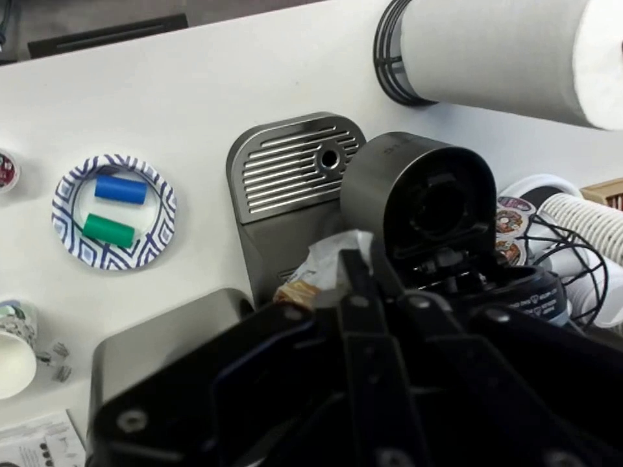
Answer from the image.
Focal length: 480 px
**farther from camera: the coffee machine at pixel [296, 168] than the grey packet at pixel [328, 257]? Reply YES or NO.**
YES

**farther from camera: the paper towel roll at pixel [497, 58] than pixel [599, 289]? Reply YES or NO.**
NO

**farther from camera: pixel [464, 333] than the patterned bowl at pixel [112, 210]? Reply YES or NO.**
NO

